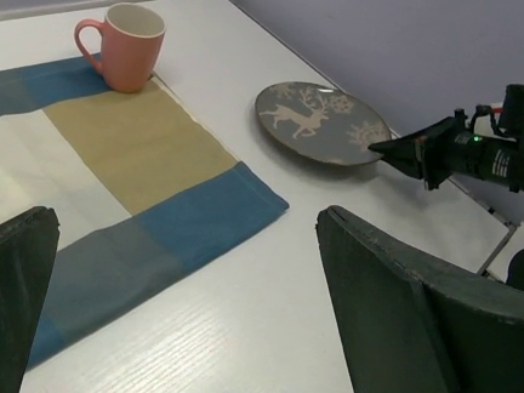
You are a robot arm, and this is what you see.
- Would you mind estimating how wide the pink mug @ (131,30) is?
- About 11.4 centimeters
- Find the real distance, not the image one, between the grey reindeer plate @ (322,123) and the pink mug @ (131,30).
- About 32.5 centimeters
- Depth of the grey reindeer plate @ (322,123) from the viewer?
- About 75.1 centimeters
